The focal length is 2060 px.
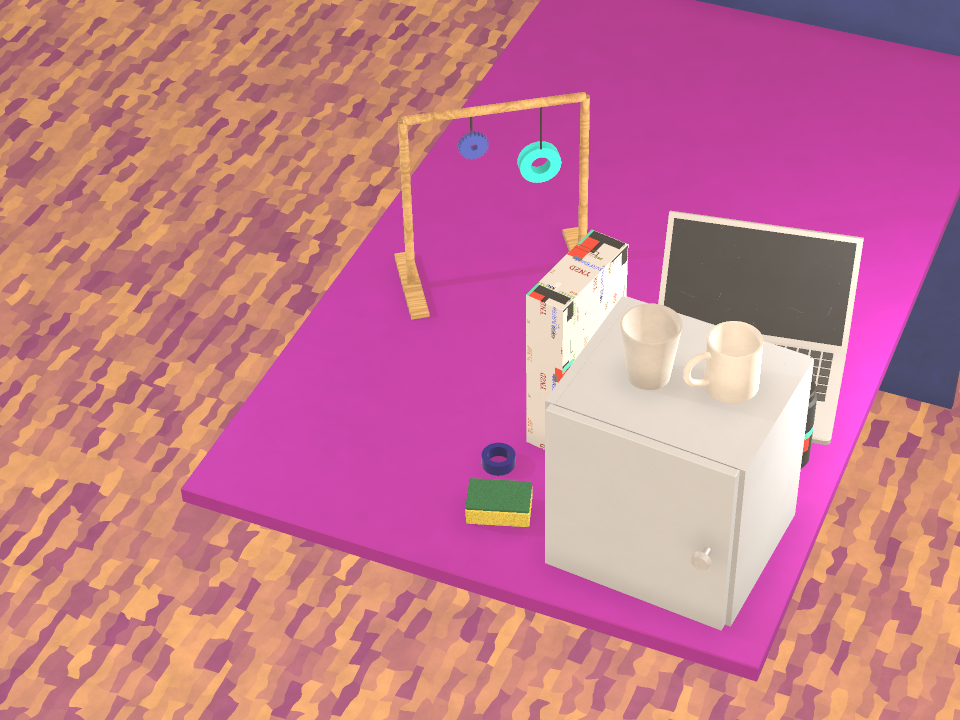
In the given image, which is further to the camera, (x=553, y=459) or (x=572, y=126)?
(x=572, y=126)

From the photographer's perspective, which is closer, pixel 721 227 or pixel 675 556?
pixel 675 556

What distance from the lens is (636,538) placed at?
9.131 feet

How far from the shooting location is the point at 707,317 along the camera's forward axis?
3247 mm

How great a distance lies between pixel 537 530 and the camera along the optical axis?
2.965m

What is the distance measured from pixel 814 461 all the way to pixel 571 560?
0.428m

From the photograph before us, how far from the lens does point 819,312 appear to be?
3.203 m

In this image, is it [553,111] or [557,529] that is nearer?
[557,529]

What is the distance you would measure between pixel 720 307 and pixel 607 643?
940mm

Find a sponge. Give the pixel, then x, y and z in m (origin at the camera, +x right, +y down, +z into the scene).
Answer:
(499, 502), at (0.028, 0.205, 2.957)

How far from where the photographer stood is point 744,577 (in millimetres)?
2807

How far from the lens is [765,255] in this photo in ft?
10.491

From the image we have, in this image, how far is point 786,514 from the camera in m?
2.925

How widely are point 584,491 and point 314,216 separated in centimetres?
226.0

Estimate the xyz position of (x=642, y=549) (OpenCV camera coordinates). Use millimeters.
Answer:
(220, 257, 2791)

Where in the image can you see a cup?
[650, 344]

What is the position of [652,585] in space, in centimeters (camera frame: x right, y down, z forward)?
(23.7, 31.0, 282.9)

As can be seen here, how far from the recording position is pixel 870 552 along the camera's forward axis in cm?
408.6

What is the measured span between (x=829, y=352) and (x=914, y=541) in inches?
40.10
